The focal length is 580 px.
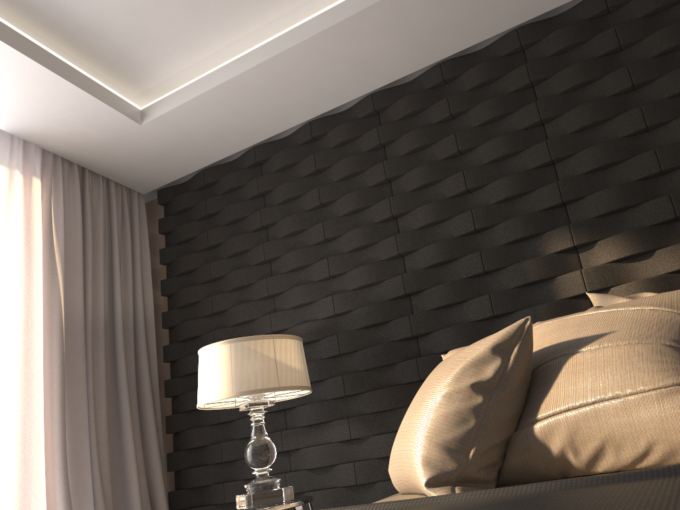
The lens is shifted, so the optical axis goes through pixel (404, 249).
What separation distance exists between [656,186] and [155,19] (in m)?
2.26

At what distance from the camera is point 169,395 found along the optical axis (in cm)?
330

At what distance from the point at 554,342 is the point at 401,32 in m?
1.74

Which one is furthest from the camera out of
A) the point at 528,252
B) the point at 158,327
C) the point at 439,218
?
the point at 158,327

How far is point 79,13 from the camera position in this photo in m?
2.48

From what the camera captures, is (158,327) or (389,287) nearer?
(389,287)

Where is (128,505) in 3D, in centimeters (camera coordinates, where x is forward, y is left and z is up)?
(289, 136, -126)

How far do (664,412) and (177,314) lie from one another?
2907 millimetres

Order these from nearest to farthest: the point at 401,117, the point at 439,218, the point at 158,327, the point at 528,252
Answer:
the point at 528,252, the point at 439,218, the point at 401,117, the point at 158,327

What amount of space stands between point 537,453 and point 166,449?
8.86 feet

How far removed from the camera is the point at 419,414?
1438 millimetres

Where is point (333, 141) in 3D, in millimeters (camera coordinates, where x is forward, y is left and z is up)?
(3130, 377, 576)

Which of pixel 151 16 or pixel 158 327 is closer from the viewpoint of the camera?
pixel 151 16

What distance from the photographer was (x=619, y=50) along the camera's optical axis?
2.53 m

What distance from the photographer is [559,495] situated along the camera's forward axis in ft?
3.07

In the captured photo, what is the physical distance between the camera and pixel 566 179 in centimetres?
249

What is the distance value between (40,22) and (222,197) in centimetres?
126

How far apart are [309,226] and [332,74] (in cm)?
79

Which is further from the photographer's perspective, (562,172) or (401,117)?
(401,117)

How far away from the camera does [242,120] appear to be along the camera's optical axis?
3127 millimetres

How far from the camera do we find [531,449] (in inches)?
52.4

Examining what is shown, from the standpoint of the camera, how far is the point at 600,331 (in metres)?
1.41

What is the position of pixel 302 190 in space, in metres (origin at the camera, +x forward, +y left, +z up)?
(3.17, 0.55, 0.32)
